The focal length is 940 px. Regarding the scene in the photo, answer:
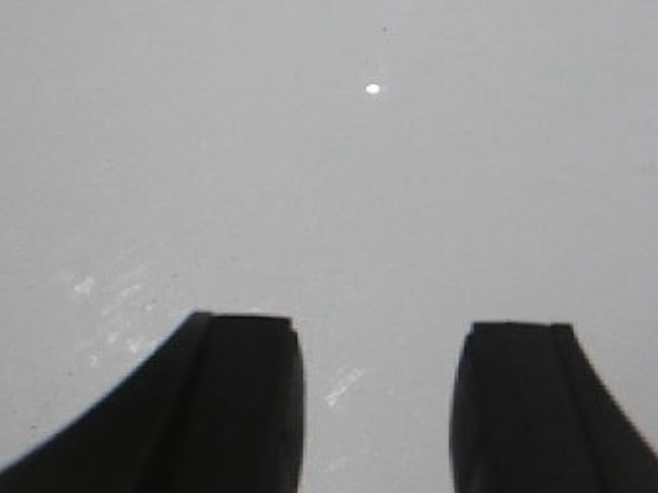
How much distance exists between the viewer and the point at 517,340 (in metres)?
0.111

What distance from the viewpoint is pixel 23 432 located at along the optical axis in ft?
1.411

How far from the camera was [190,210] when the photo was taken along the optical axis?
52.4 cm

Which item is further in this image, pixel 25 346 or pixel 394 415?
pixel 25 346

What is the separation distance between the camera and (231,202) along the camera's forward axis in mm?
527

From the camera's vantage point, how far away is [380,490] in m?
0.398

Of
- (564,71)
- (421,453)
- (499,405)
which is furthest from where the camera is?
(564,71)

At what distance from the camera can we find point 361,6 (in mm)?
663

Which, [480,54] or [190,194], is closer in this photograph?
[190,194]

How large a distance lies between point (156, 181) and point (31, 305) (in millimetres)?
102

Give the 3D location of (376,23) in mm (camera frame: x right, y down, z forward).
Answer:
(33, -155, 646)

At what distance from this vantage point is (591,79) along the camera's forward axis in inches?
23.05

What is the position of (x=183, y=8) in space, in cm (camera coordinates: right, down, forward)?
(-10.5, -17.1, 67.4)

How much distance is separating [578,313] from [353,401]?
11.9 cm

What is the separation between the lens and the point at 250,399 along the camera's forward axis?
0.324ft

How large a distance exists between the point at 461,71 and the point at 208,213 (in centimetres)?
19.6

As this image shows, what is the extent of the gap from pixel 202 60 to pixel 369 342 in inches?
10.43

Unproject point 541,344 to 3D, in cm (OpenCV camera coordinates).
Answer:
(2.5, 1.1, 11.1)

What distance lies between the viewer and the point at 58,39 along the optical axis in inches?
25.69

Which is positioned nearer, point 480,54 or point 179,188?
point 179,188

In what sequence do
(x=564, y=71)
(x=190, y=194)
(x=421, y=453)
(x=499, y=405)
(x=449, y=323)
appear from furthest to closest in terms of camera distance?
1. (x=564, y=71)
2. (x=190, y=194)
3. (x=449, y=323)
4. (x=421, y=453)
5. (x=499, y=405)

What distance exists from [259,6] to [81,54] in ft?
0.421

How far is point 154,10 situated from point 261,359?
1.993ft
